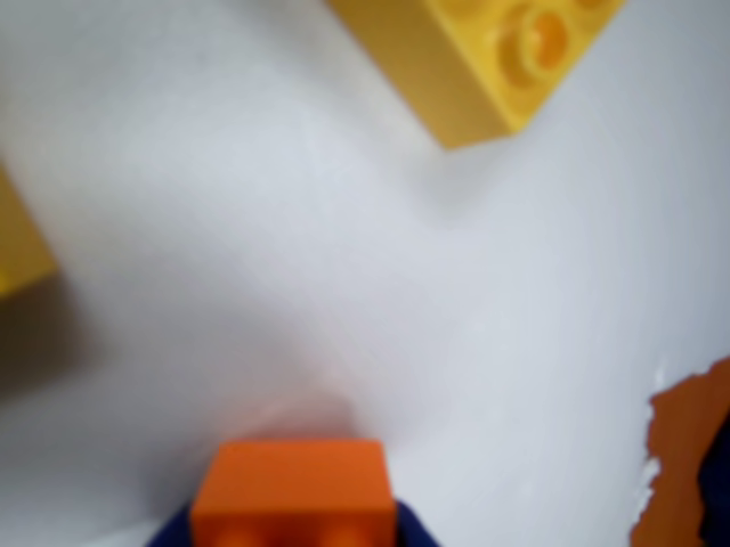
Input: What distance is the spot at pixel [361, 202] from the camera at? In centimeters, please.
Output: 12.6 cm
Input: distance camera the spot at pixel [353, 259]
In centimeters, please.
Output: 12.8 cm
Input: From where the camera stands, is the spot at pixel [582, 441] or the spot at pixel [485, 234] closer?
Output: the spot at pixel [485, 234]
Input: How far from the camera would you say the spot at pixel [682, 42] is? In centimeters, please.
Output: 14.8 cm
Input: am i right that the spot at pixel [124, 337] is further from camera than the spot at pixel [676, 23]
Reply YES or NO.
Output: NO
